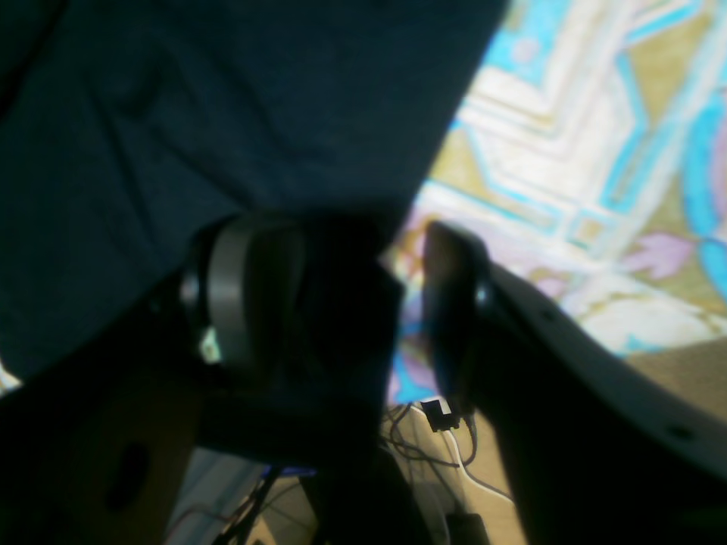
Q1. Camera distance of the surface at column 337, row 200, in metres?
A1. 0.118 metres or so.

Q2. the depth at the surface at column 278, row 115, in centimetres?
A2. The depth is 11.7 centimetres.

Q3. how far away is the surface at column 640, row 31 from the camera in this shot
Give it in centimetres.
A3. 9.0 centimetres from the camera.

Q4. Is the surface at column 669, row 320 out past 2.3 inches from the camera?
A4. Yes.

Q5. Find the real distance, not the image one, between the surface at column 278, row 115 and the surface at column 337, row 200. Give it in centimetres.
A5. It comes to 3.0 centimetres.

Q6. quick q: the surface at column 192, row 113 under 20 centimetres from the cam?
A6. Yes.

